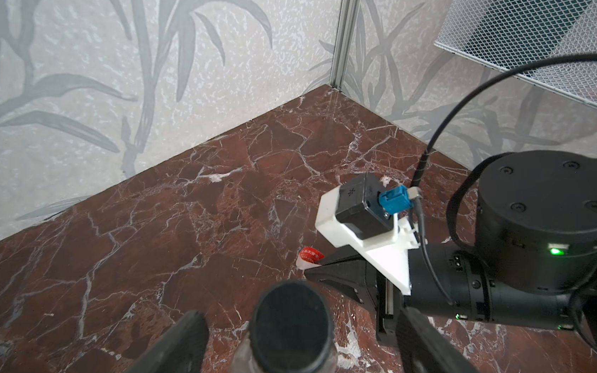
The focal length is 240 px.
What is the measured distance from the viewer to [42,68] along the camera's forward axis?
12.48 inches

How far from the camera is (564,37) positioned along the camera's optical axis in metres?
0.34

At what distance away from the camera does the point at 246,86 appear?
22.01 inches

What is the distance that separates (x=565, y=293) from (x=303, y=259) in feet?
0.64

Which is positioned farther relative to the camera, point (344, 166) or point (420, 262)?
point (344, 166)

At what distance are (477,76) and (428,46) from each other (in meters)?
0.12

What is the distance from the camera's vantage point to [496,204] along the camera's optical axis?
131 millimetres

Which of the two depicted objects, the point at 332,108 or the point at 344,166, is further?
the point at 332,108

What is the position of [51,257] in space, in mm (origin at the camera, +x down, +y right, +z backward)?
(97, -361, -352)

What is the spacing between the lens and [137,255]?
36.3 cm

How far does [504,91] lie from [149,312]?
0.74 metres

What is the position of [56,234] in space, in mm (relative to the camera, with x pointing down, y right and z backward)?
(70, -375, -374)

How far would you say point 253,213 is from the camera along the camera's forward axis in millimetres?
424

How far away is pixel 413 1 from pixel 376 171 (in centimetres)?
36.8

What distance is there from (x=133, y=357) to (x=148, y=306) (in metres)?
0.05

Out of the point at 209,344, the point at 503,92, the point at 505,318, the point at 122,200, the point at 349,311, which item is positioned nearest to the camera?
the point at 505,318

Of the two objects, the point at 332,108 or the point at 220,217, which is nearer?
the point at 220,217

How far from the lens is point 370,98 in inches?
28.80

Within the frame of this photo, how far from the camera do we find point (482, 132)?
0.56m

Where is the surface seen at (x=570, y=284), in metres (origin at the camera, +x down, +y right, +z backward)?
(0.052, 0.155, -0.133)

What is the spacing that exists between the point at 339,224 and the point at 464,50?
442mm

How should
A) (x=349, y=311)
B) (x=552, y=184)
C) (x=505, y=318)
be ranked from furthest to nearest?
(x=349, y=311) > (x=505, y=318) > (x=552, y=184)

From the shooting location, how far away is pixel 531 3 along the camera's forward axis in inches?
13.70
